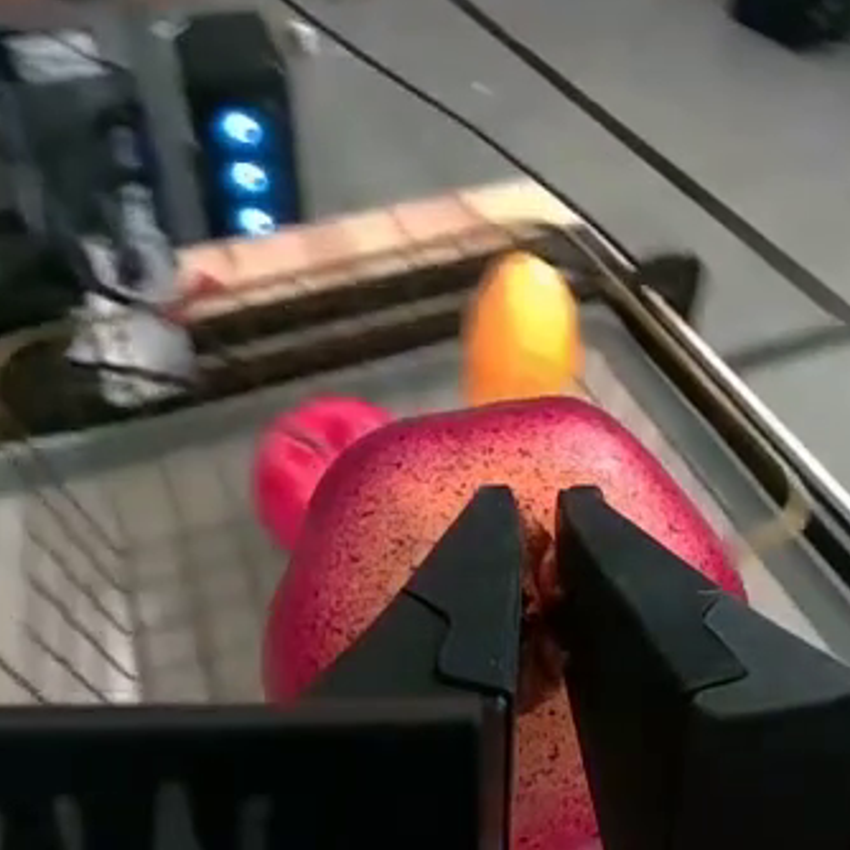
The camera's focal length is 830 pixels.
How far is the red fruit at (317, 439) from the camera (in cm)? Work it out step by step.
Real span ≈ 6.9 cm
Opposite edges: (259, 516), (350, 397)
Span in pixels = sqrt((350 - 259)^2 + (516 - 397)^2) = 150 px
Distance from the camera = focal length * real span / span in pixels = 830 * 6.9 / 150 = 38.2 cm
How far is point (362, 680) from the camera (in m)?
0.060
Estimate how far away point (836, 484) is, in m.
0.429
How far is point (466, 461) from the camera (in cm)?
11.6
